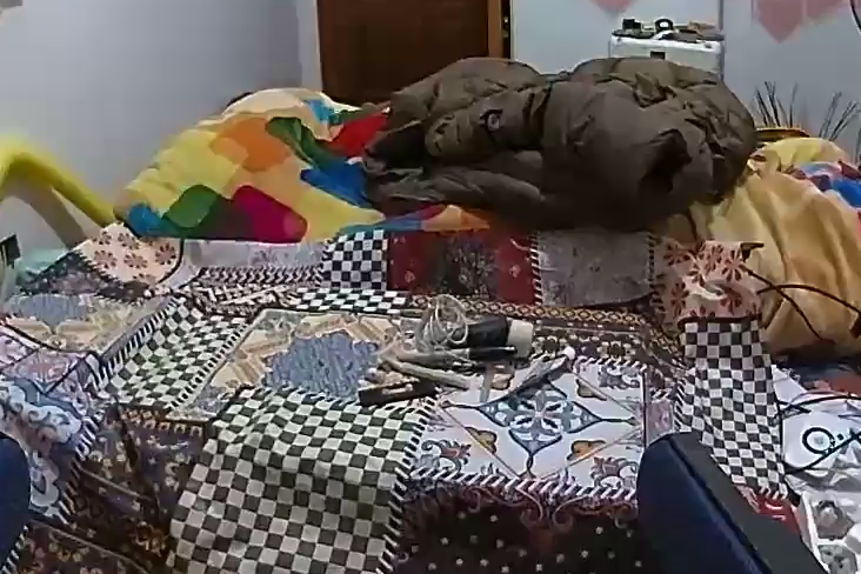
Width across the brown jacket, please.
A) 0.201 metres
B) 0.412 metres
Answer: A)
Between the brown jacket and the patchwork bedspread near (416, 567), which is nearer the lens?
A) the brown jacket
B) the patchwork bedspread
Answer: B)
